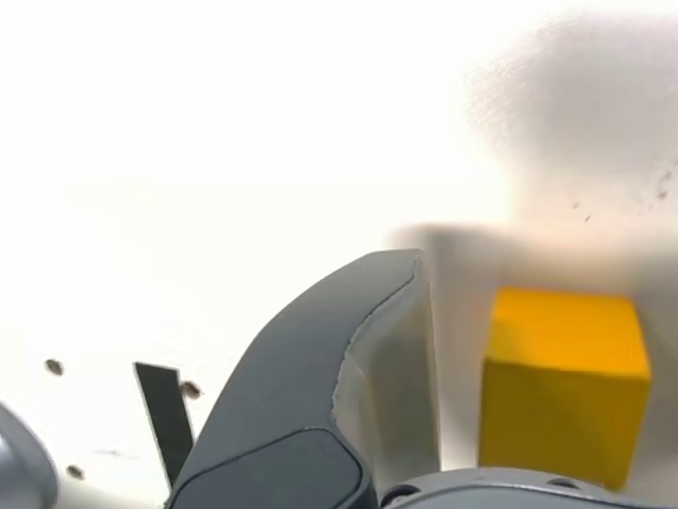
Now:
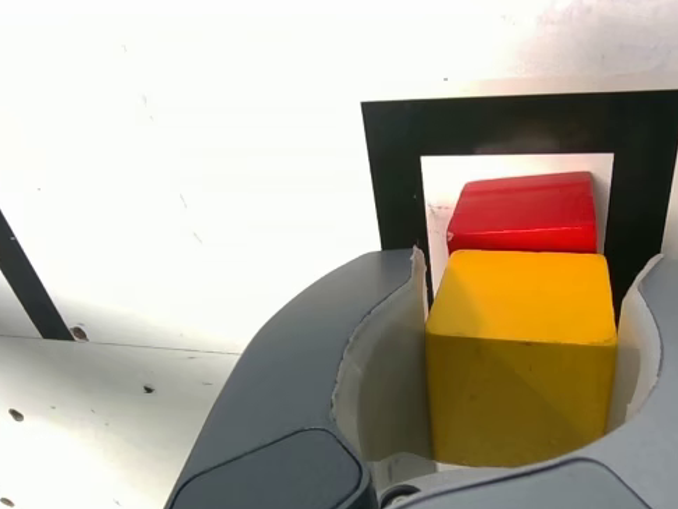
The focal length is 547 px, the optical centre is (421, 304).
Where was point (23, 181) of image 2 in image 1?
hidden
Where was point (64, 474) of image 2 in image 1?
out of view
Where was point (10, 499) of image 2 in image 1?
out of view
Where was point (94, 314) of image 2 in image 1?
out of view
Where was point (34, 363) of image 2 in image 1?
out of view
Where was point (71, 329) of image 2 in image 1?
out of view
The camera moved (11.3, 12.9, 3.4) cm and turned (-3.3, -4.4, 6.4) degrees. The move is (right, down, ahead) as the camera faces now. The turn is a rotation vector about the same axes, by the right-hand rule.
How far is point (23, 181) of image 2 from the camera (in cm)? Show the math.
Match in image 1: hidden, so can't triangulate
Depth by eye ≈ 22.2 cm
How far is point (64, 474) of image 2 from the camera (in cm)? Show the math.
Match in image 1: out of view, so can't triangulate
Depth by eye ≈ 35.1 cm
